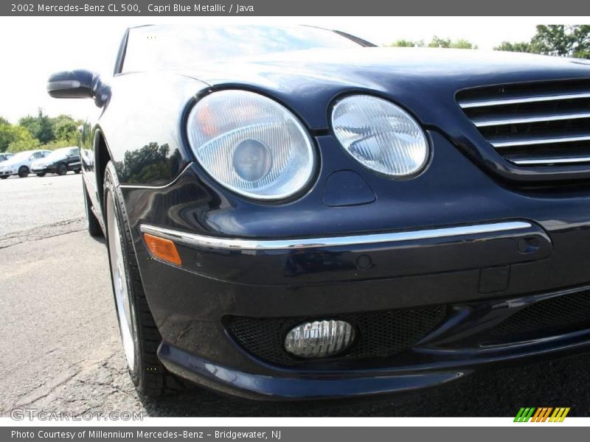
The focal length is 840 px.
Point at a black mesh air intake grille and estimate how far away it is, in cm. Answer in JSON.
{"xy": [366, 325], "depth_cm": 156.9}
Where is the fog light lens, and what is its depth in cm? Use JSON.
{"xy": [319, 338], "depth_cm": 157.2}
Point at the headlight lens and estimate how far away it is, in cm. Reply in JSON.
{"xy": [251, 144], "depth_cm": 157.3}
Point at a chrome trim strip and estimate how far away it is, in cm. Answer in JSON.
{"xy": [331, 241], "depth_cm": 147.6}
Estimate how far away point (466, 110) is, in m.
1.624
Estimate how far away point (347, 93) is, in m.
1.622
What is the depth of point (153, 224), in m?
1.637
